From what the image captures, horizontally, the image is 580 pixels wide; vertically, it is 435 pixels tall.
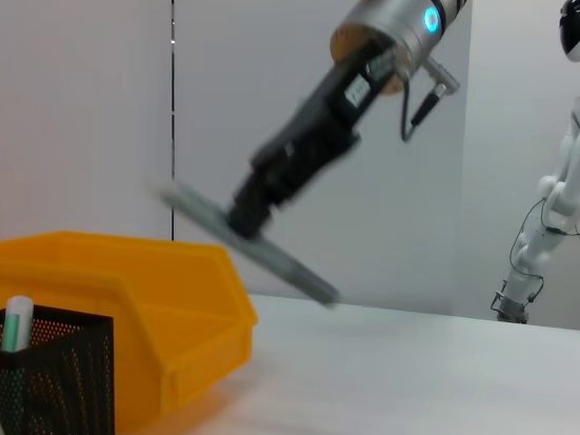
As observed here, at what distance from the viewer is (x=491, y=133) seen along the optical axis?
2.42 metres

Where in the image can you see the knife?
(248, 242)

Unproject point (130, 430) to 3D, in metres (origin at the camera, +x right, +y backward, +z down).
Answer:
(-0.112, -0.452, 0.150)

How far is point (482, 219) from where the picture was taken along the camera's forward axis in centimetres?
247.1

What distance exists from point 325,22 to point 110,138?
0.31 meters

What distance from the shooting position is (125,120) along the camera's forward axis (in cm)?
79.7

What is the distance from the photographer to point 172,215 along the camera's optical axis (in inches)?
35.90

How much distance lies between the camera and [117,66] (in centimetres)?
77.2

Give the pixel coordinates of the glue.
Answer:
[16,323]

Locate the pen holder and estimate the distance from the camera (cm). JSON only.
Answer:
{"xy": [37, 391], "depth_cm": 31.7}

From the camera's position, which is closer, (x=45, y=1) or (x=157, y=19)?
(x=45, y=1)

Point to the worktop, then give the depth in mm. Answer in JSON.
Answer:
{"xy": [432, 391], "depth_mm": 559}

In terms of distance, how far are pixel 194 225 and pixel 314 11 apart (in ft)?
1.09

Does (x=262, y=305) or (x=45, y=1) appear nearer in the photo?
(x=45, y=1)

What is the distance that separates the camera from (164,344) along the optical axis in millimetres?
561

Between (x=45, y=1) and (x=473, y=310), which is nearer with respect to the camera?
(x=45, y=1)

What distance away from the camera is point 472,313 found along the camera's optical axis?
252.4 cm

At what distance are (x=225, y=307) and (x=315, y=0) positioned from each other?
1.500 feet

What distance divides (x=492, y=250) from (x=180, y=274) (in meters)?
2.11

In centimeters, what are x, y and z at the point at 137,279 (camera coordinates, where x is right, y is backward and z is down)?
(-13.7, -57.5, 5.6)

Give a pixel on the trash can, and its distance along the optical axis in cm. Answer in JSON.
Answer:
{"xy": [116, 297], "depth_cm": 43.1}

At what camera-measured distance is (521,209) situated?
95.56 inches
